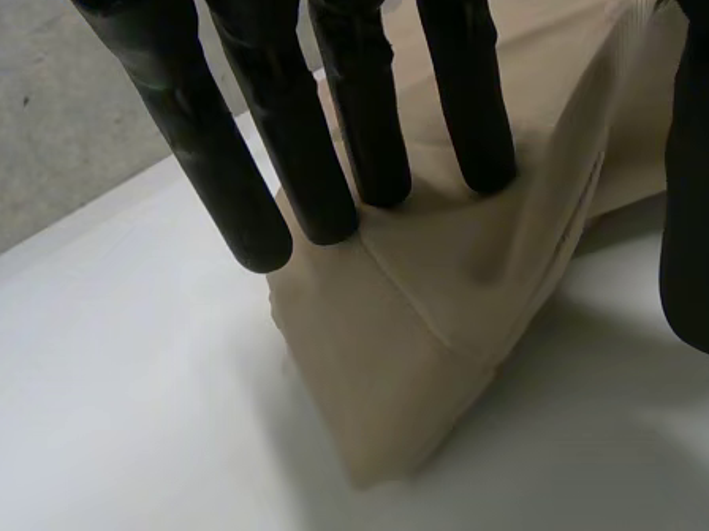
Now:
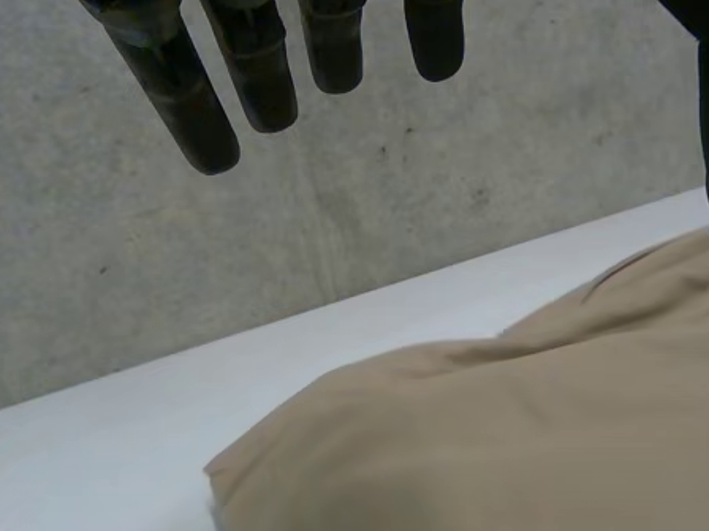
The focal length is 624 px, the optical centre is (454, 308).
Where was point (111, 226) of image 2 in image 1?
[14, 49]
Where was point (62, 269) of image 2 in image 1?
out of view
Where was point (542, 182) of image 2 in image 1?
out of view
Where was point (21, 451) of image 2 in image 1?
[0, 288]
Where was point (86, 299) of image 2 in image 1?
[21, 136]
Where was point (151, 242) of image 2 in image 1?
[64, 59]
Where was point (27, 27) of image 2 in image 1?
out of view
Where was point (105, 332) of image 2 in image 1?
[55, 168]
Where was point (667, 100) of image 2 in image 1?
out of view
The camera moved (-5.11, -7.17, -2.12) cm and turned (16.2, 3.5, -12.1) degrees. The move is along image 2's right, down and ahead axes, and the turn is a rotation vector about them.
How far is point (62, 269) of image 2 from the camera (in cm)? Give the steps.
Match in image 1: out of view, so can't triangulate
Depth by eye ≈ 57.6 cm
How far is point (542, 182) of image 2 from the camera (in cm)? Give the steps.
Match in image 1: out of view, so can't triangulate
Depth by eye ≈ 81.3 cm
